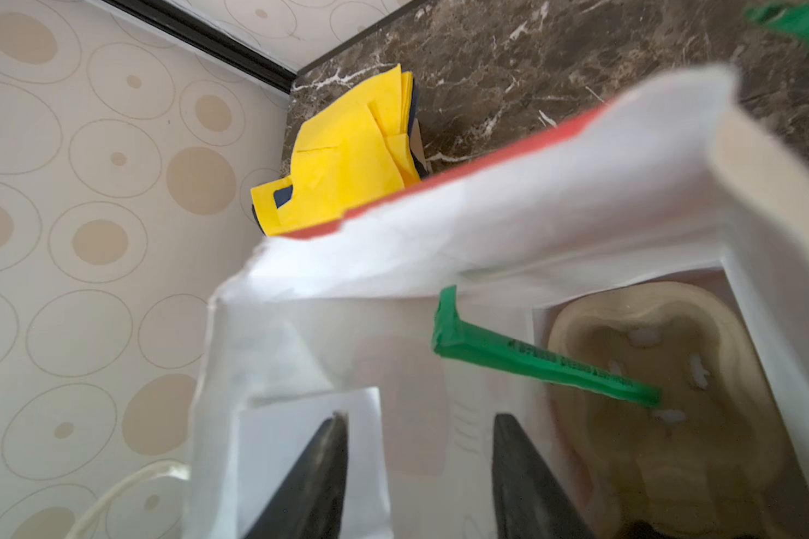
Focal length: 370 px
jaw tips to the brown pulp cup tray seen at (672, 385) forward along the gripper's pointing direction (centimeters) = 10.5
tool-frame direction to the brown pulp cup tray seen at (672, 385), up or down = down
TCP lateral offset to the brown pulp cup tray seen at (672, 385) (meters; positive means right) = 0.161
